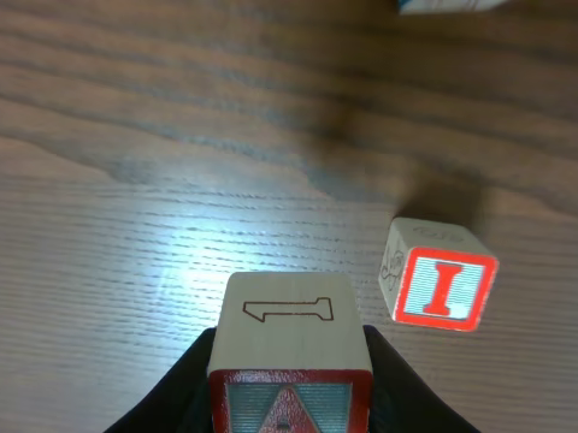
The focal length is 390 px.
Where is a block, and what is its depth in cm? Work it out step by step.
Pixel: (289, 367)
Edge pixels: (212, 352), (367, 352)
Span in pixels = 367 - 212 = 155 px
Real span ≈ 2.8 cm
Depth = focal length * real span / span in pixels = 390 * 2.8 / 155 = 7.0 cm
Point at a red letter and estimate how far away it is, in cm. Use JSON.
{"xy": [447, 270], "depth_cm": 13.1}
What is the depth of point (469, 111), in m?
0.143
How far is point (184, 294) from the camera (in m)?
0.175
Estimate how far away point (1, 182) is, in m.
0.162
